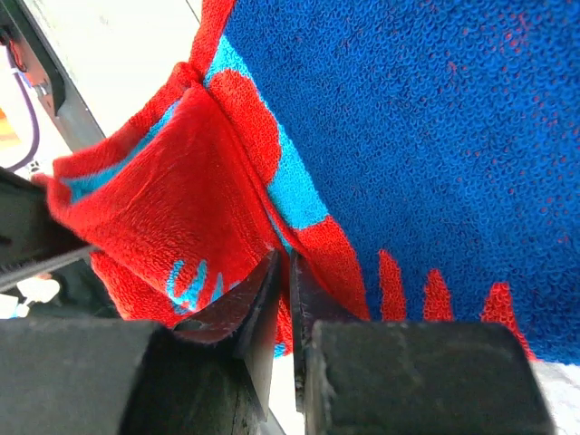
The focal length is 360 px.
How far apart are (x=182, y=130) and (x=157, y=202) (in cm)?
2.8

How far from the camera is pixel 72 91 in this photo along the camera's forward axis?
28.7 centimetres

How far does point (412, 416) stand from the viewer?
29mm

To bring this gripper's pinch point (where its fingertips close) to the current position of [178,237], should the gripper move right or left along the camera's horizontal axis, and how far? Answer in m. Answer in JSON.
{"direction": "left", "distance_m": 0.038}

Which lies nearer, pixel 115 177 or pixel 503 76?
pixel 503 76

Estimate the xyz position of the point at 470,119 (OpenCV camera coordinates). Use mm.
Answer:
(35, -20, 72)

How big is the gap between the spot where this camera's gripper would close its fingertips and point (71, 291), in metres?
1.02

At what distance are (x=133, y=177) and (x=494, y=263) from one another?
116mm

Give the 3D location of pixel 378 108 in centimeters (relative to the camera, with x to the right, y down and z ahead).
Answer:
(2.0, -2.6, 8.6)

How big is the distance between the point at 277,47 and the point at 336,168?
3.8cm

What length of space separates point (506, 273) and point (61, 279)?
109.8 centimetres

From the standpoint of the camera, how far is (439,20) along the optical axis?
67 mm

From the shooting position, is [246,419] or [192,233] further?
[192,233]

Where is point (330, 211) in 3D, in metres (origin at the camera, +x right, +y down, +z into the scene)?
(0.011, -0.001, 0.114)

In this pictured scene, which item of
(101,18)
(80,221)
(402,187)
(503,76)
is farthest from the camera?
(101,18)

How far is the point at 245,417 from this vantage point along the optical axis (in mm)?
92

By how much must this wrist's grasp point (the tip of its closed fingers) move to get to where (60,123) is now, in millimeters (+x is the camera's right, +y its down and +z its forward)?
(-239, -113, 213)

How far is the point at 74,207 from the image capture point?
0.13m

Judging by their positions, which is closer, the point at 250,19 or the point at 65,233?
the point at 250,19

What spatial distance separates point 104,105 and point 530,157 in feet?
0.87

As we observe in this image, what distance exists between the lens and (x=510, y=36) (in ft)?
0.20

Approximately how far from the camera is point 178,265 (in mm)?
133

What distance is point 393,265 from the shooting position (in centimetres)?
10.4

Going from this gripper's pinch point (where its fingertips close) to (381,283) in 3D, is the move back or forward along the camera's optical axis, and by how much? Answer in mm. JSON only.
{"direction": "back", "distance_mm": 39}

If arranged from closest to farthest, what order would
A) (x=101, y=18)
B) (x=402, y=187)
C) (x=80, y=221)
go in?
(x=402, y=187), (x=80, y=221), (x=101, y=18)

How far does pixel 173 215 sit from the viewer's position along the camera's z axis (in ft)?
0.43
